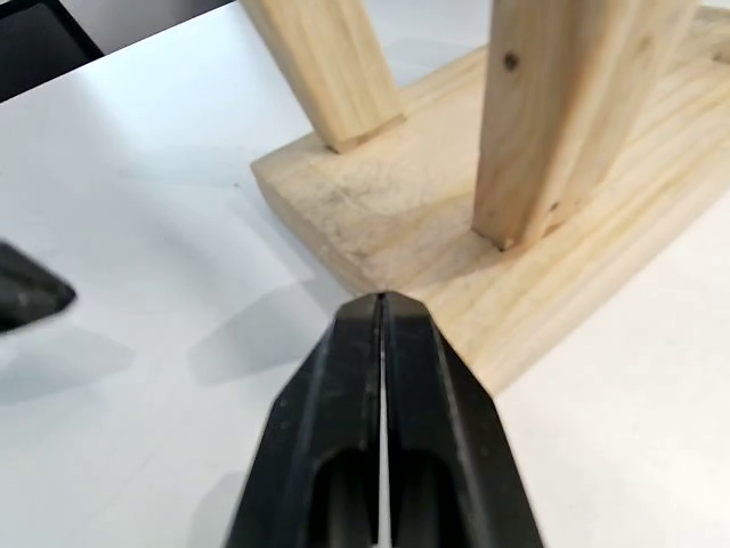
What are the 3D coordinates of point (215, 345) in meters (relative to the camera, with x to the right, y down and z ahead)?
(-0.056, 0.019, 0.125)

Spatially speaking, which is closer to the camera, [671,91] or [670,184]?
[670,184]

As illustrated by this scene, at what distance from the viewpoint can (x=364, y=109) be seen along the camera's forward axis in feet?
0.494

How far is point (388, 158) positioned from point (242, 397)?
11.0cm

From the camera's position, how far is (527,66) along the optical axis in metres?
0.073

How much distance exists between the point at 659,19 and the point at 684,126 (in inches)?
3.36

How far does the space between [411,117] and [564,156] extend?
0.099m

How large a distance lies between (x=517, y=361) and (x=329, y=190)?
96mm

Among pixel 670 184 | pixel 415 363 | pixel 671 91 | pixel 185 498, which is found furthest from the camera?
pixel 671 91

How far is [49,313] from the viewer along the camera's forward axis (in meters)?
0.090

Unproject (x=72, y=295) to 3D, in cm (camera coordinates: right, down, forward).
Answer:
(-8.1, 0.0, 9.4)

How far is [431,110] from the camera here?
0.165 m

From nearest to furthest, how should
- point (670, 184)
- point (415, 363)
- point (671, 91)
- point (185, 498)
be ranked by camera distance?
point (415, 363) → point (185, 498) → point (670, 184) → point (671, 91)

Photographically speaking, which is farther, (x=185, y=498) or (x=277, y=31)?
(x=277, y=31)

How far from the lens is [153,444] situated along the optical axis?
0.104 meters

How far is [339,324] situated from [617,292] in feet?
0.301

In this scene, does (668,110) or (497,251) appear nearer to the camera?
(497,251)

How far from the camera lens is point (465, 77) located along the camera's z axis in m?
0.179

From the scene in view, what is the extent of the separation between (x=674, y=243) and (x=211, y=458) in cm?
16.5

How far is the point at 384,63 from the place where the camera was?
0.148 meters

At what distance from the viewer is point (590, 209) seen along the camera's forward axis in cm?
11.3

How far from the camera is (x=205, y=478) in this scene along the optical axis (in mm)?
95

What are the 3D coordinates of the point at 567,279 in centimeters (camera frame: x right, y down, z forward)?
(5.6, -0.4, 9.8)
